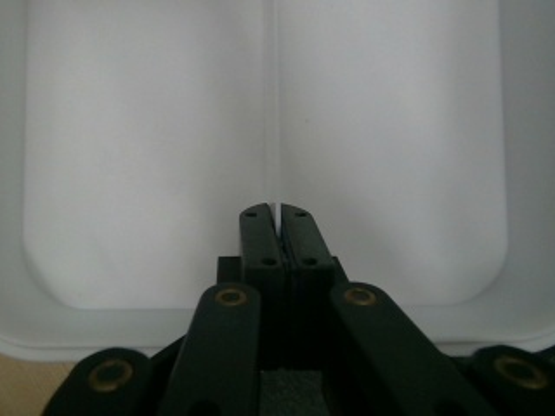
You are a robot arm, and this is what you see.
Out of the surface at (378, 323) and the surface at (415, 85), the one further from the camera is the surface at (415, 85).
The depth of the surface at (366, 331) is 6.5 centimeters.
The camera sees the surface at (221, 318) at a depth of 6.6 centimeters.
